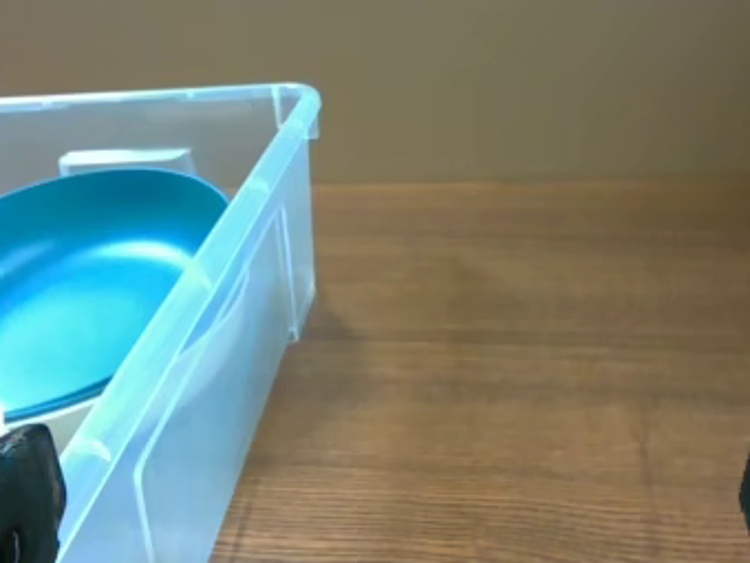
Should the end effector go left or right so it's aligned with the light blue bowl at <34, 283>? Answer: left
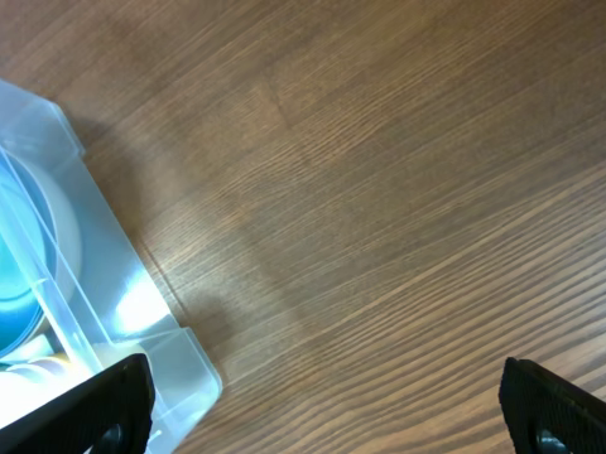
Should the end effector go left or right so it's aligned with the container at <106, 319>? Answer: left
